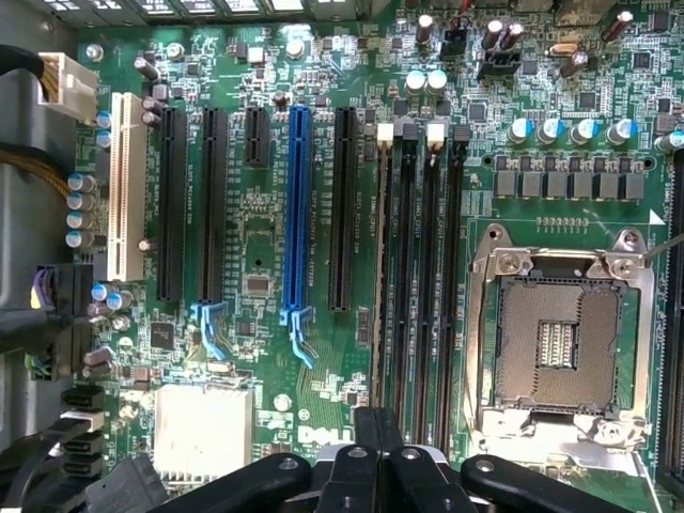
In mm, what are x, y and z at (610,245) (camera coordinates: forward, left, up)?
(180, -117, 7)

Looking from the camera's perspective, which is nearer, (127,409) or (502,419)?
(502,419)

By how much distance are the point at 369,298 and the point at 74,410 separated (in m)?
0.16

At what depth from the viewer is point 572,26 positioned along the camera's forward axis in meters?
0.18

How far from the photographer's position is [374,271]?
0.629 ft

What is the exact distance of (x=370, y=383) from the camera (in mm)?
193

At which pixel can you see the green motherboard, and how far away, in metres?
[258, 246], 0.199 metres

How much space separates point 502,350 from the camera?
185 mm

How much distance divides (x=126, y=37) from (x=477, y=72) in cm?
16.8

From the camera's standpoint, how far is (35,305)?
172mm

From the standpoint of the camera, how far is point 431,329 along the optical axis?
0.19 m

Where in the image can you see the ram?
[382,268]

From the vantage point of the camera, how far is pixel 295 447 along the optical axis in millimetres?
199

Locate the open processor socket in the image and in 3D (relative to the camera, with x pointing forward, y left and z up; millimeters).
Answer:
[556,332], at (183, -94, -31)

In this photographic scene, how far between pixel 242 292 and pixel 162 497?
89 millimetres

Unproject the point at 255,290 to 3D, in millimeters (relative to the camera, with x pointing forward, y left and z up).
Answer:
(200, 40, -14)

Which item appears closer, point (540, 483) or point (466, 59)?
point (540, 483)

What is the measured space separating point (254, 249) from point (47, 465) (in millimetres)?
144

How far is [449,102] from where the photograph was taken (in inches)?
7.35

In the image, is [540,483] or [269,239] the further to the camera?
[269,239]
